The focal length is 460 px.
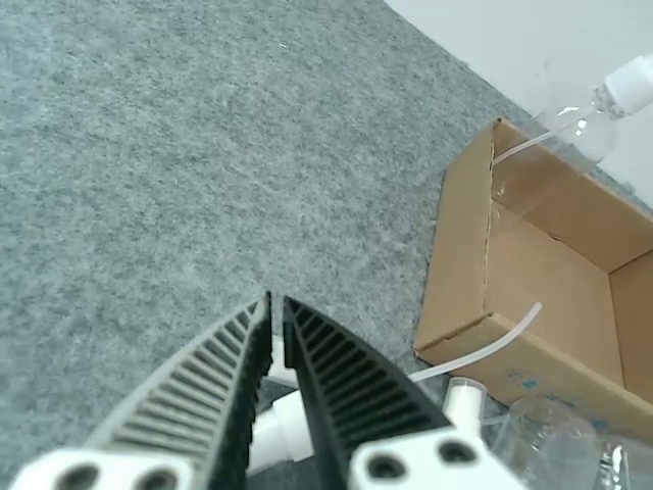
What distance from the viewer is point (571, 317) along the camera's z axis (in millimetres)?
387

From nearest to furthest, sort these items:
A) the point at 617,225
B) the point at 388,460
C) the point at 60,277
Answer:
1. the point at 388,460
2. the point at 60,277
3. the point at 617,225

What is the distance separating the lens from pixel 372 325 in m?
0.29

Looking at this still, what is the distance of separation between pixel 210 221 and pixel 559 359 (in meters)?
0.20

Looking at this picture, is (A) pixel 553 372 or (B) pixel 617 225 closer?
(A) pixel 553 372

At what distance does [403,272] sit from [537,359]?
0.10m

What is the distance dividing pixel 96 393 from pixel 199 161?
0.14 m

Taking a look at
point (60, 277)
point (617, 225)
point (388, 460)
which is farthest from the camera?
point (617, 225)

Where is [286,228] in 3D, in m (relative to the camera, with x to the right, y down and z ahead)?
(-0.021, -0.009, 0.293)

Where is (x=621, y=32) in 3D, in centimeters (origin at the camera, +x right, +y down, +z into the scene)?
(29.4, -20.5, 45.1)

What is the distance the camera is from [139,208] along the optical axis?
258 mm

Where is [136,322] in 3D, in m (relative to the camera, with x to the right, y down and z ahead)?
(-0.091, 0.039, 0.231)

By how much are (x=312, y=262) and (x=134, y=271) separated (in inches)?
4.11

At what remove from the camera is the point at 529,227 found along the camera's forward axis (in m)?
0.42

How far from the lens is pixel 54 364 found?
0.21 meters

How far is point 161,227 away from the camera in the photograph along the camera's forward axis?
0.26 meters

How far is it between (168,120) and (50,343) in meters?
0.14

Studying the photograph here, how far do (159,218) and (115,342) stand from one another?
72 millimetres

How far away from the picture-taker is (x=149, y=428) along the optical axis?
84 millimetres

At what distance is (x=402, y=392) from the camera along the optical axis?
0.09m

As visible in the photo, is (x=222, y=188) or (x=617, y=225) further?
(x=617, y=225)

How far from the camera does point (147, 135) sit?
276 mm

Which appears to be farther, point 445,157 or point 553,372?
point 445,157
